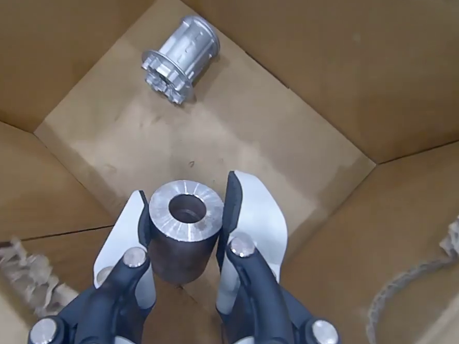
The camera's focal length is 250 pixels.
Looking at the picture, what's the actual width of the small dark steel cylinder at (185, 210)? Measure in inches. 1.1
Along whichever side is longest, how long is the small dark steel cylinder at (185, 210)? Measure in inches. 2.1
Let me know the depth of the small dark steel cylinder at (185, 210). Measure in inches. 4.8
